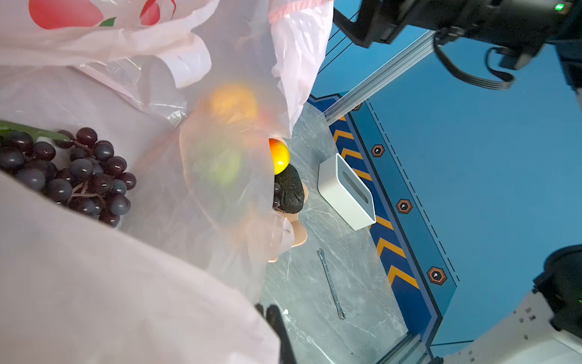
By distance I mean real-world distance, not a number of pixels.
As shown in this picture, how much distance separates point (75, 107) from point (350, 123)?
2.874ft

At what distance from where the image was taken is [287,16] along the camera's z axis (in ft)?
0.578

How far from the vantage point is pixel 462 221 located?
74.2 centimetres

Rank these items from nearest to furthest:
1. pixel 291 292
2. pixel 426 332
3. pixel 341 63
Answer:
1. pixel 291 292
2. pixel 426 332
3. pixel 341 63

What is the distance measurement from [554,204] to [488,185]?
121 millimetres

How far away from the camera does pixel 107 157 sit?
0.813 feet

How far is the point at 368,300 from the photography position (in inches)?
24.64

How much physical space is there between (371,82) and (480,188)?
0.461 metres

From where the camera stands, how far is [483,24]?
222 millimetres

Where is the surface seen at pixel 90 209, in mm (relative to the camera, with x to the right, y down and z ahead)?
(-184, 23, 214)

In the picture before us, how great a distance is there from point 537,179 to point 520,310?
0.464m

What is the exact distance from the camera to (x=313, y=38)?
190 millimetres

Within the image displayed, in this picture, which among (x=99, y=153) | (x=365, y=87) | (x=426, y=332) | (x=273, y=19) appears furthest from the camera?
(x=365, y=87)

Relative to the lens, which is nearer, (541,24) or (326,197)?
(541,24)

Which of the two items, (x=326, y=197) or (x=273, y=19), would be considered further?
(x=326, y=197)

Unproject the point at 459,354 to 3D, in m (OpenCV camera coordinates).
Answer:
(0.243, 0.234, 0.400)

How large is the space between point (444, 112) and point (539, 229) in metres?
0.358

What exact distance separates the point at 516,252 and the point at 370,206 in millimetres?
340

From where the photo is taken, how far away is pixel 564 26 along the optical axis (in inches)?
8.37

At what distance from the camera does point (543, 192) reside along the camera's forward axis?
2.153 feet

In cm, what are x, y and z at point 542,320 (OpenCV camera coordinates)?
(28.3, 14.7, 32.2)

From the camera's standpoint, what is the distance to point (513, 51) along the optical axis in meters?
0.235

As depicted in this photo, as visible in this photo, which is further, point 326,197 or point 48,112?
point 326,197
